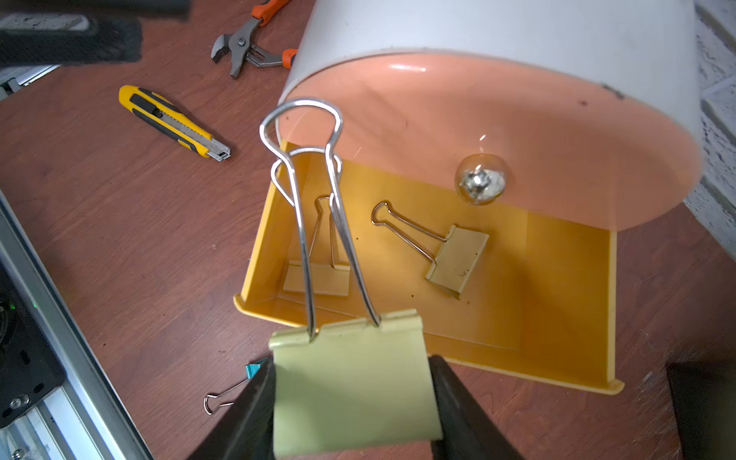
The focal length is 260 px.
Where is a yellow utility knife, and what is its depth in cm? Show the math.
Pixel: (142, 101)
Endpoints: (121, 87), (227, 158)
Size in the image = √((227 - 121)² + (158 - 87)²) = 128 px
Actual size ≈ 14.8 cm
Depth = focal length × actual size / size in the image = 260 × 14.8 / 128 = 30.1 cm
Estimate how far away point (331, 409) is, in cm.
8.2
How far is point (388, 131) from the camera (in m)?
0.114
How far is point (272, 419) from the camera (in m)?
0.072
